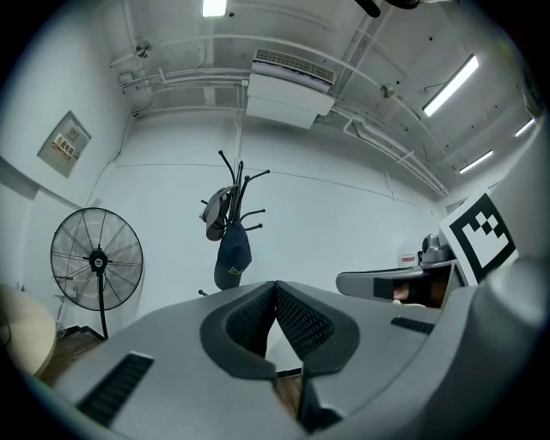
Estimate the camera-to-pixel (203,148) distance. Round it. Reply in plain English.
From where the picture was taken, pixel (203,148) is about 1.4 m away.

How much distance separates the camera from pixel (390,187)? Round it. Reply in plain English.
In this image, the depth of pixel (390,187) is roughly 1.9 m.

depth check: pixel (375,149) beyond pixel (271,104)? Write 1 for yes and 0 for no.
1

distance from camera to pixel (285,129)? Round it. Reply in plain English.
In camera coordinates, pixel (285,129) has a depth of 1.8 m.

